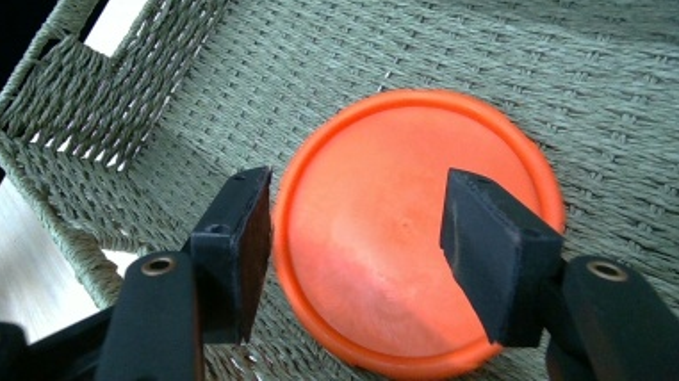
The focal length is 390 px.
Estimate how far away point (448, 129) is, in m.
0.206
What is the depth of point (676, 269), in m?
0.162
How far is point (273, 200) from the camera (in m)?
0.268
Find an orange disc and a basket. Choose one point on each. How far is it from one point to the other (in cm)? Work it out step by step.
Orange disc: pixel (378, 299), depth ~ 20.0 cm
Basket: pixel (273, 36), depth ~ 31.7 cm
Difference across the image ~ 18.9 cm
Depth difference = 31.7 - 20.0 = 11.7 cm
Straight-line distance = sqrt(difference across the image**2 + depth difference**2) = sqrt(18.9**2 + 11.7**2) = 22.2 cm
